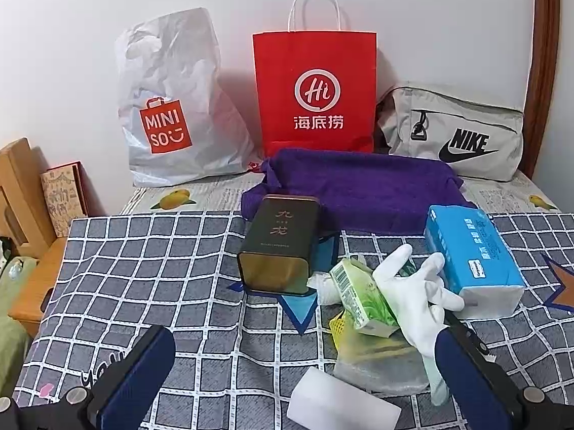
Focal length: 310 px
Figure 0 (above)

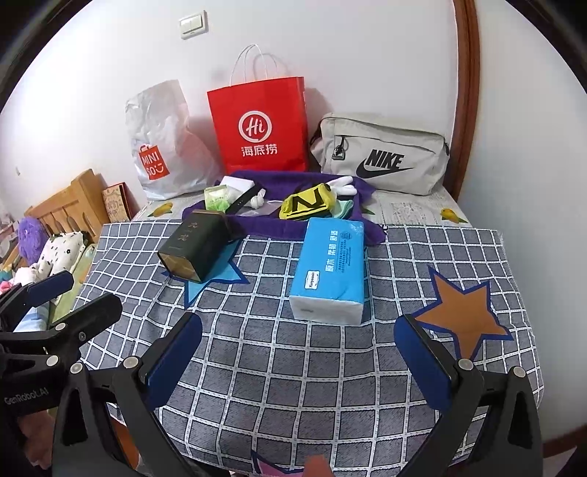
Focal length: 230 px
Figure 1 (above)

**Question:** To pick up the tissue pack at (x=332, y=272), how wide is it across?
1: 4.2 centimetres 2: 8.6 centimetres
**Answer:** 2

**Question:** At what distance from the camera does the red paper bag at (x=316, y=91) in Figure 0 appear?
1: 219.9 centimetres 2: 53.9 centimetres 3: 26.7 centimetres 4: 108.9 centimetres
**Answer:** 2

